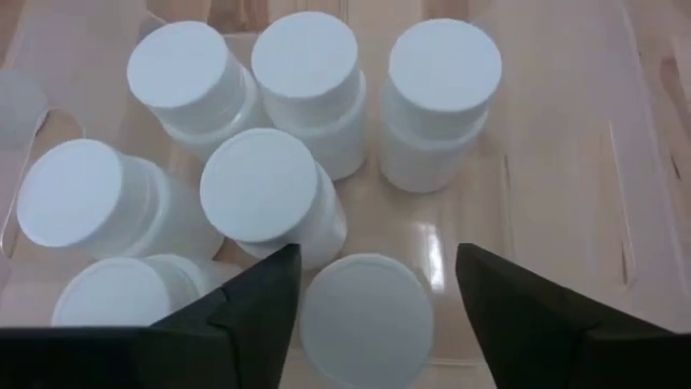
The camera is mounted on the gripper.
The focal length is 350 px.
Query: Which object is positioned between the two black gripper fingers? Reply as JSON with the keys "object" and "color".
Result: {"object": "bottle", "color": "white"}
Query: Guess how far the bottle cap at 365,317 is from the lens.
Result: around 92 millimeters
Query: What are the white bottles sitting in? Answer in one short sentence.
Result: The white bottles are in a clear plastic bin.
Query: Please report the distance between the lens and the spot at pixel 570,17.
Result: around 198 millimeters
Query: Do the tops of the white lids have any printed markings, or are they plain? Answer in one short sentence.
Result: The tops of the white lids are plain, with no visible printing.
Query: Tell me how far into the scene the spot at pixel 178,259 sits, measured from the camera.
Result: around 114 millimeters
